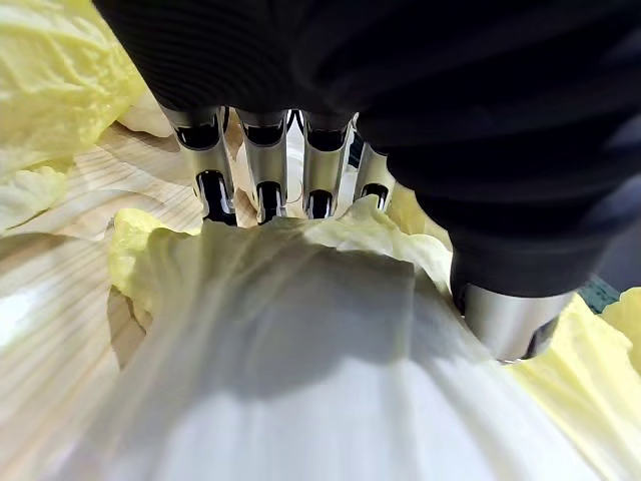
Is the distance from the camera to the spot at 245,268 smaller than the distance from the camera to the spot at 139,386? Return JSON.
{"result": false}
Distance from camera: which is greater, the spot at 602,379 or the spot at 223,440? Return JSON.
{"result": "spot at 602,379"}
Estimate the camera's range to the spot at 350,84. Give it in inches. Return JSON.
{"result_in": 2.1}
